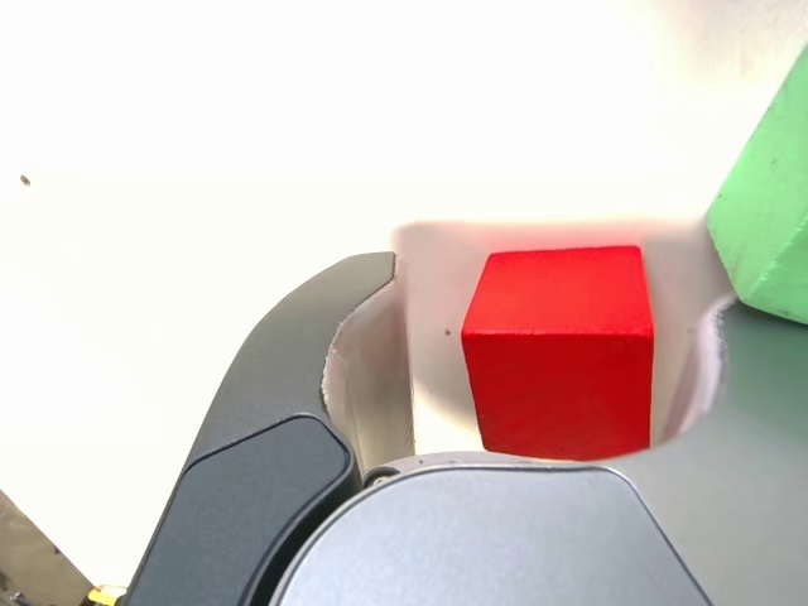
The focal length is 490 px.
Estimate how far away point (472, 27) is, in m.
0.111
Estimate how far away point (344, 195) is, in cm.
14.6
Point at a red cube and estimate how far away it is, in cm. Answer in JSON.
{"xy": [559, 325], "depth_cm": 10.7}
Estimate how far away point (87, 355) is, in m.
0.242
